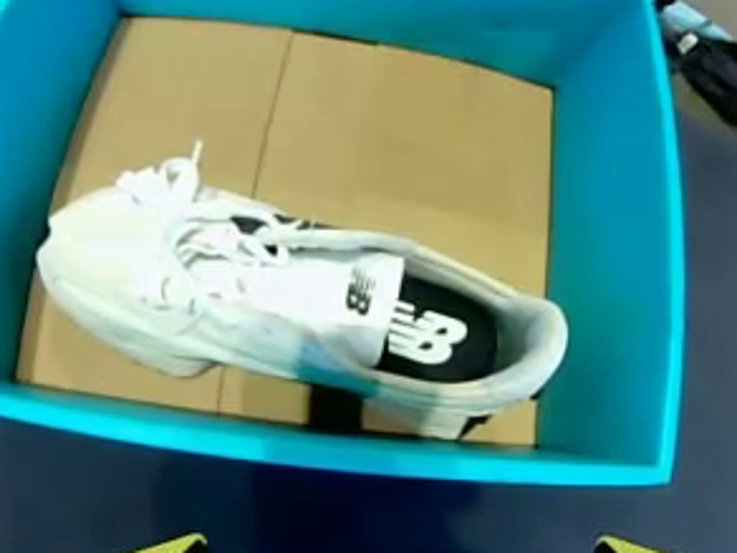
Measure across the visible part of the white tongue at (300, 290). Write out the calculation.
True size ≈ 6.9 cm
Endpoints: (245, 276), (392, 313)
Size in the image = sqrt((392 - 245)^2 + (313 - 276)^2) = 152 px
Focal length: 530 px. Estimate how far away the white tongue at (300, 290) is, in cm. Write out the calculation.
Distance from the camera = focal length * true size / size in the image = 530 * 6.9 / 152 = 24.1 cm
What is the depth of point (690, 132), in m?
0.43
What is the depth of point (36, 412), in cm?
16.7
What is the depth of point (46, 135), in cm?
26.6
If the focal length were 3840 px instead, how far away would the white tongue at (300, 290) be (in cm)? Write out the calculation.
Distance from the camera = focal length * true size / size in the image = 3840 * 6.9 / 152 = 174.3 cm
